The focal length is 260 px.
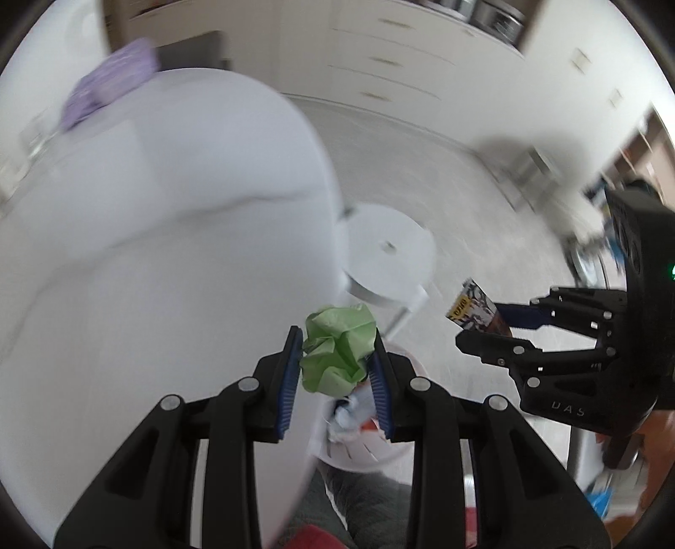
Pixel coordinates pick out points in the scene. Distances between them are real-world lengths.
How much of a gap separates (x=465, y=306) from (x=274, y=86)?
6.954 ft

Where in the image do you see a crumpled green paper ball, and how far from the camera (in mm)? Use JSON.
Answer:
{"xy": [338, 352], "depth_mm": 105}

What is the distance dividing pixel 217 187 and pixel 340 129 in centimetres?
152.3

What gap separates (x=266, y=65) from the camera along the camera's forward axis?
140.4cm

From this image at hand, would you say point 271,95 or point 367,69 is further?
point 367,69

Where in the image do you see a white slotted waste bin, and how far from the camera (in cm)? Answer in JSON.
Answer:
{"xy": [359, 452], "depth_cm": 42.9}

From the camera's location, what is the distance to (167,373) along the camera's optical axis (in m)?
0.188

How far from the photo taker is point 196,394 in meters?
0.186

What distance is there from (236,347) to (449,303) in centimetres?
108.3

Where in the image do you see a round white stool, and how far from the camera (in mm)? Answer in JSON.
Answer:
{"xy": [388, 253], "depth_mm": 649}

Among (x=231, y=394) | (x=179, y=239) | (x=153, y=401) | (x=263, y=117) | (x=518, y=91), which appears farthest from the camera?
(x=518, y=91)

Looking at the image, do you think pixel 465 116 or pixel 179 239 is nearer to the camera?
pixel 179 239

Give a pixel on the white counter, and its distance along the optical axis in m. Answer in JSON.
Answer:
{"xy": [147, 253], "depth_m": 0.232}

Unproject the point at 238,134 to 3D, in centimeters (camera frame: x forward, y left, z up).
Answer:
(32.6, 13.9, 20.7)

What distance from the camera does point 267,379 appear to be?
82 millimetres

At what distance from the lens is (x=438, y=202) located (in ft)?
4.443

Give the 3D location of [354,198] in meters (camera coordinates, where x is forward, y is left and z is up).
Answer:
(1.269, -0.110, 0.386)

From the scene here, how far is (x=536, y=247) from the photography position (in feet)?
4.453

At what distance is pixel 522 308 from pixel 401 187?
135.9cm

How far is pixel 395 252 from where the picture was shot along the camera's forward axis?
653mm

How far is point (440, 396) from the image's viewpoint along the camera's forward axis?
0.068 metres
